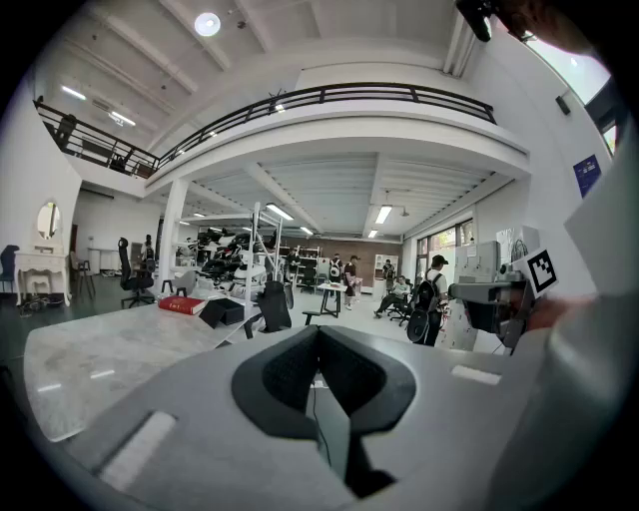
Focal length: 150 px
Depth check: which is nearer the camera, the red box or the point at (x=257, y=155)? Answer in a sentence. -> The red box is the nearer one.
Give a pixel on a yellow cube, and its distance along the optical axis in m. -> There isn't a yellow cube in this view.
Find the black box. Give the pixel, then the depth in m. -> (x=222, y=311), 0.7 meters
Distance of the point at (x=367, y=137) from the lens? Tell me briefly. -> Looks like 1.3 meters.
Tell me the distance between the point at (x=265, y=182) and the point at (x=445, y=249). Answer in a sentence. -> It's about 4.8 meters.
